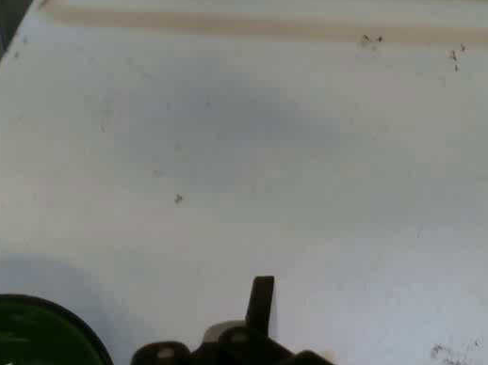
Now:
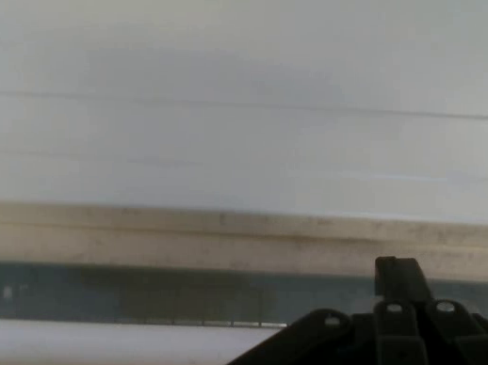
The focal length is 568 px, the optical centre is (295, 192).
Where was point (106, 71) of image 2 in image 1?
out of view
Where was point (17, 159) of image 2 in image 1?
out of view
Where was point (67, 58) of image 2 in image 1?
out of view
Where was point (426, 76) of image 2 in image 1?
out of view
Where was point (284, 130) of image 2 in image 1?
out of view
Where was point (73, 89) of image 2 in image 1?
out of view
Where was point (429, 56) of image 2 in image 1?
out of view
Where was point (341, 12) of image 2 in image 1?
out of view
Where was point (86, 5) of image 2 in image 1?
out of view
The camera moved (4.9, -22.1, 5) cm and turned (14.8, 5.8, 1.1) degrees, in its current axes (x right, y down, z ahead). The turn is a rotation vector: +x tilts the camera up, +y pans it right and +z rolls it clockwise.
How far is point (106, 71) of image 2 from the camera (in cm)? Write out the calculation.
Same point in image 1: out of view, so can't triangulate
Estimated depth: about 25.6 cm
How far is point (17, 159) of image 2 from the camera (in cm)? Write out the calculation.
Same point in image 1: out of view, so can't triangulate
Estimated depth: about 22.5 cm
